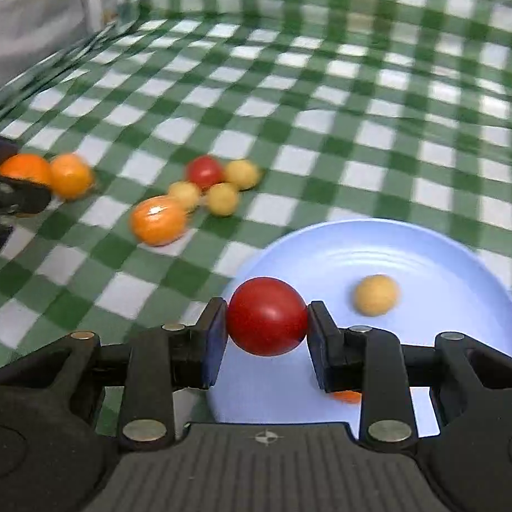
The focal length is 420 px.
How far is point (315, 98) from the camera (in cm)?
45.5
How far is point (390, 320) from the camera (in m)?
0.272
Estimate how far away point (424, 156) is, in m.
0.393
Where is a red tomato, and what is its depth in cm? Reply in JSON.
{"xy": [265, 314], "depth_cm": 13.6}
